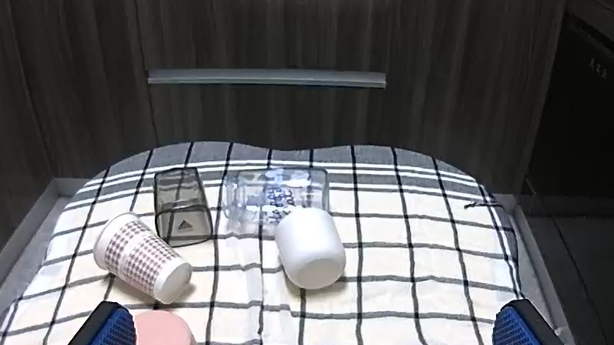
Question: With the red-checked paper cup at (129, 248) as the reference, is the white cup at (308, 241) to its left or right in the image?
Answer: right

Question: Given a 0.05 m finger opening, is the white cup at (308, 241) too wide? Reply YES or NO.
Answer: YES

